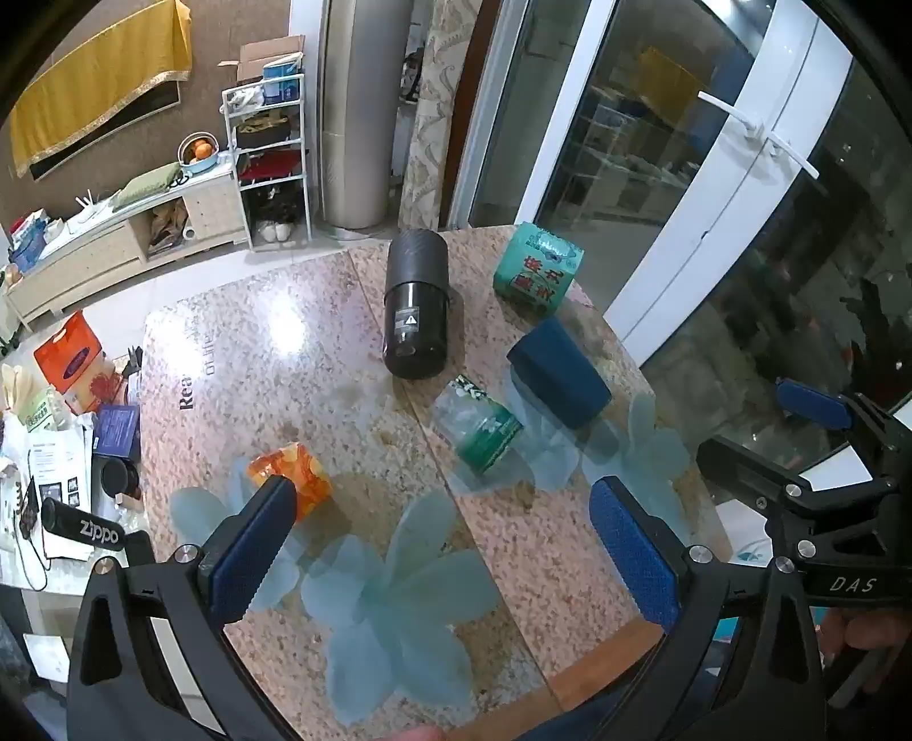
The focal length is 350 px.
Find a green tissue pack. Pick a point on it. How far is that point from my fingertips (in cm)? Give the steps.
Where the fingertips would meet: pixel (448, 469), depth: about 13.1 cm
Green tissue pack: pixel (539, 268), depth: about 40.3 cm
Forward = object depth - fingertip depth = 40.3 - 13.1 = 27.2 cm
Right of the fingertips: about 11.1 cm
Down from the fingertips: about -16.9 cm
Distance = sqrt(forward^2 + right^2 + down^2) = sqrt(27.2^2 + 11.1^2 + (-16.9)^2) = 33.9 cm
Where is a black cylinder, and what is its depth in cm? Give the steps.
Pixel: (415, 305)
Edges: (383, 303), (448, 305)
Size in the image = sqrt((448 - 383)^2 + (305 - 303)^2) = 65 px
Physical size: about 7.0 cm
Distance = focal length * physical size / size in the image = 350 * 7.0 / 65 = 37.7 cm
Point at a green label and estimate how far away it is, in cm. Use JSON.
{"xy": [479, 425], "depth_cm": 30.7}
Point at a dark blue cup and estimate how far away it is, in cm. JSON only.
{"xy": [562, 372], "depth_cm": 35.9}
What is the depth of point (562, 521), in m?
0.333
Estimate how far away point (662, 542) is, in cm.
7.0
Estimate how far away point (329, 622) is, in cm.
24.6
